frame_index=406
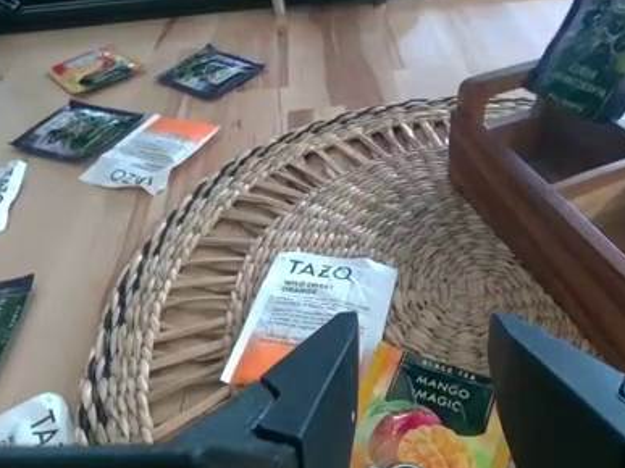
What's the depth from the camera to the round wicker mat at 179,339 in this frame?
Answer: Measured from the camera, the round wicker mat at 179,339 is 10.4 inches away.
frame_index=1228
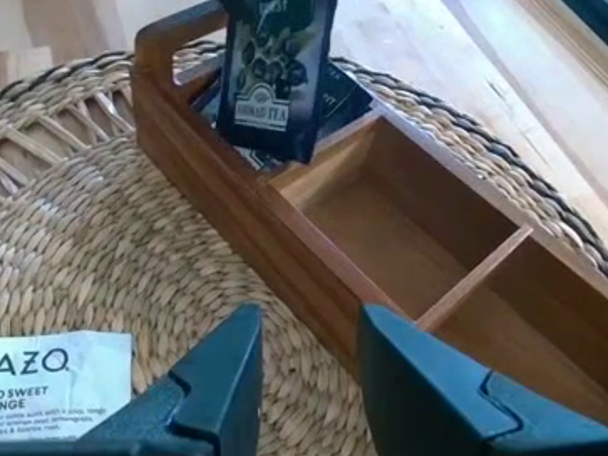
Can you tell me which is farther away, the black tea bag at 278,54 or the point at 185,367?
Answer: Comparing how far the black tea bag at 278,54 and the point at 185,367 are from the camera, the farther is the black tea bag at 278,54.
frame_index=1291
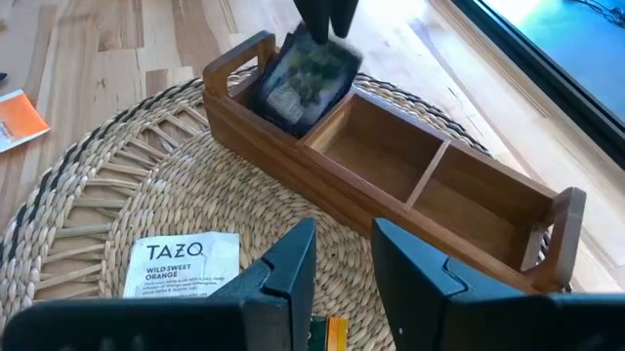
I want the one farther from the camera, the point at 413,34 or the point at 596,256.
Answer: Ranking the point at 413,34 and the point at 596,256 by depth, the farther comes out as the point at 413,34.
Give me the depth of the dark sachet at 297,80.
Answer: By my estimate, the dark sachet at 297,80 is 9.1 inches from the camera.
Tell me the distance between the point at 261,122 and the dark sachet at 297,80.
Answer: The distance from the point at 261,122 to the dark sachet at 297,80 is 1.7 inches.
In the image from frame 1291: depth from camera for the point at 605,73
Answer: The range from the camera to the point at 605,73 is 14.3 inches.
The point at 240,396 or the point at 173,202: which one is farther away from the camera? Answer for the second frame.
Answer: Measured from the camera, the farther of the point at 240,396 and the point at 173,202 is the point at 173,202.
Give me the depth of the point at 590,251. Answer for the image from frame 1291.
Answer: The image puts the point at 590,251 at a depth of 9.3 inches.
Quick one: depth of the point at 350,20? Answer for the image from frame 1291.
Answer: The z-distance from the camera to the point at 350,20 is 8.5 inches.
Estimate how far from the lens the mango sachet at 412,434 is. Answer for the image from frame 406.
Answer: The camera sees the mango sachet at 412,434 at a depth of 8.0 inches.
